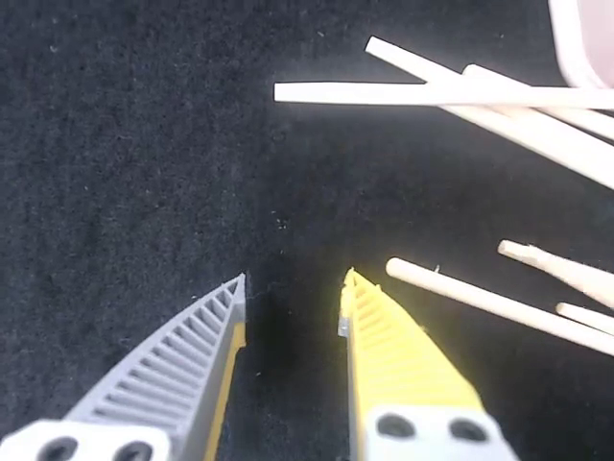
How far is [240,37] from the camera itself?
0.448ft

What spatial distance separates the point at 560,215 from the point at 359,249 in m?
0.063

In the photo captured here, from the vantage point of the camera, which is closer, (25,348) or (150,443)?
(150,443)

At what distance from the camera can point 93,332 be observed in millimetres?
129

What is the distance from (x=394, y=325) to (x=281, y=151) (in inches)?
2.47

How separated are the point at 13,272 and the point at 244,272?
0.068 metres

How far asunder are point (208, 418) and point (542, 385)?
0.102 metres

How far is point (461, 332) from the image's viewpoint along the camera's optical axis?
133mm

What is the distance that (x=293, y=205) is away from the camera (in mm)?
134

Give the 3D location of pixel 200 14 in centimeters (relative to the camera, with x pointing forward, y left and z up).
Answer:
(13.7, 3.0, 6.5)

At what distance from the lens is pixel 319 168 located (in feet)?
0.443

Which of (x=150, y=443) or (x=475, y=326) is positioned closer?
(x=150, y=443)

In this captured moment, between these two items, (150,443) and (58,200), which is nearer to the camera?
(150,443)

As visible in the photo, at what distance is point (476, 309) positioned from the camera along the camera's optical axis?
0.133 metres

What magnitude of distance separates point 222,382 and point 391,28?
115 mm

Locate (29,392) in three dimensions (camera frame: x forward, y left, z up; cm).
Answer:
(12.8, 7.8, -4.9)

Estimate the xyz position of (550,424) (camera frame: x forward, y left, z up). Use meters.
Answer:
(0.131, -0.076, -0.060)

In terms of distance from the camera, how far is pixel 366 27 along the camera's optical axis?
138 millimetres

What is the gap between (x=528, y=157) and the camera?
136mm

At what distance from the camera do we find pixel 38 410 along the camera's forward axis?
128 millimetres
